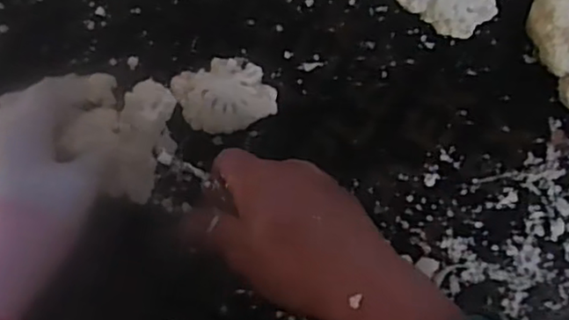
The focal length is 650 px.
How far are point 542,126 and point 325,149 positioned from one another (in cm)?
15.8

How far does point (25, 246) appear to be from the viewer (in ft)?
1.05

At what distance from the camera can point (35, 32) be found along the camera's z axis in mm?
448

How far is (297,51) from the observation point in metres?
0.47

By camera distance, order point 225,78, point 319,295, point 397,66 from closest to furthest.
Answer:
point 319,295 < point 225,78 < point 397,66

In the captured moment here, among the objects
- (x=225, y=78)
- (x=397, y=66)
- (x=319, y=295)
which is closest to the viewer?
(x=319, y=295)

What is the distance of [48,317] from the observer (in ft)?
1.32

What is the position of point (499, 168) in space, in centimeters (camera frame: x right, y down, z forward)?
(14.6, 0.4, 46.2)

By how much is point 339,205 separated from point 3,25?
283 mm

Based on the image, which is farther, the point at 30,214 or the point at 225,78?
the point at 225,78

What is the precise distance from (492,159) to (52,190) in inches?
11.60

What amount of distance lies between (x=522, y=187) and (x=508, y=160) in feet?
0.07

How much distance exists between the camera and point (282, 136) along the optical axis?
445 millimetres

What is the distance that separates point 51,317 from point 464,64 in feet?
1.09

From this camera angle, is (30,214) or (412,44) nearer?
(30,214)

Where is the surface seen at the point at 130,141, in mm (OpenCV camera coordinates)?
(-97, -12, 400)

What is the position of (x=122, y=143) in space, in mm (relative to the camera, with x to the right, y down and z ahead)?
(-102, -10, 399)

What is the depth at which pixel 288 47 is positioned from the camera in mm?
465

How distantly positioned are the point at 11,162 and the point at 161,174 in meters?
0.12

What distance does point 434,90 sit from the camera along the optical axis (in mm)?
470

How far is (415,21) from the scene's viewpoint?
0.48 meters

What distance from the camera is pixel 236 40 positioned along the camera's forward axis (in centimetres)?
46.0

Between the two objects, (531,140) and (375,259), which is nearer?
(375,259)
